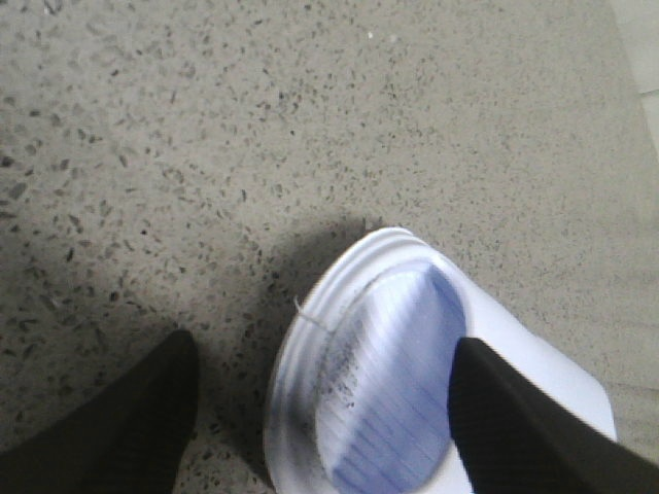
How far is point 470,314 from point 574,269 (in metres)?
0.20

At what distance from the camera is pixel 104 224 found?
119mm

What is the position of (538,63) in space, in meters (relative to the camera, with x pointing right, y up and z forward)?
(0.121, 0.095, 0.298)

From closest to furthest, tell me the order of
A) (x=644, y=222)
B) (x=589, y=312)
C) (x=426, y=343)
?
(x=426, y=343) < (x=589, y=312) < (x=644, y=222)

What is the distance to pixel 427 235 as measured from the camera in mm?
212

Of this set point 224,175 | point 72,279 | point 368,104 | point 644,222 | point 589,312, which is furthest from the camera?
point 644,222

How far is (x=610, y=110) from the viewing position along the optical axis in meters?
0.39

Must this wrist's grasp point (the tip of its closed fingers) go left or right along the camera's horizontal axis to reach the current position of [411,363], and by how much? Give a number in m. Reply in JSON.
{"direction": "right", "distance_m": 0.026}

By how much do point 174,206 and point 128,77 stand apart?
3.3 cm

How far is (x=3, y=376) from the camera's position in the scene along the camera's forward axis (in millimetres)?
103

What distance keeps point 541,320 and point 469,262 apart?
0.274ft

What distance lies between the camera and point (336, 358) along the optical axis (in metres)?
0.14

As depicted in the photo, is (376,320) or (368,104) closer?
(376,320)

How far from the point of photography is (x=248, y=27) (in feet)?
0.50

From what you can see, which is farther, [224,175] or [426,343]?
[426,343]

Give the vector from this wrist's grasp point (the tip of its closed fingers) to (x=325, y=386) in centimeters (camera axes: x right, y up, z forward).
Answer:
(-0.1, -0.9, 1.9)

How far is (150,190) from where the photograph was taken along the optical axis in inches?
5.00

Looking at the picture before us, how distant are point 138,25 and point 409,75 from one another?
11.4cm

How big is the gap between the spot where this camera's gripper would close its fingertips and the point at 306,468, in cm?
2.9

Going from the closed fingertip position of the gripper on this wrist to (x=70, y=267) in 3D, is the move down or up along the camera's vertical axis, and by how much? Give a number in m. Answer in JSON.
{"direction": "up", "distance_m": 0.024}

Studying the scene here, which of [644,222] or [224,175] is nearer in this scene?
[224,175]

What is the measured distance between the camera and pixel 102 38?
12.1 centimetres

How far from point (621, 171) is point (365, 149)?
308 millimetres

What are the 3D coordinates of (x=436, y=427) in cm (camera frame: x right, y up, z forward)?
(3.0, -5.7, 14.4)

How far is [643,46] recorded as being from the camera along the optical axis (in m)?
0.43

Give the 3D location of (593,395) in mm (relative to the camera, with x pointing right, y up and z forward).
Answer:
(97, -63, 190)

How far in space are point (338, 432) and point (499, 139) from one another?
0.587 ft
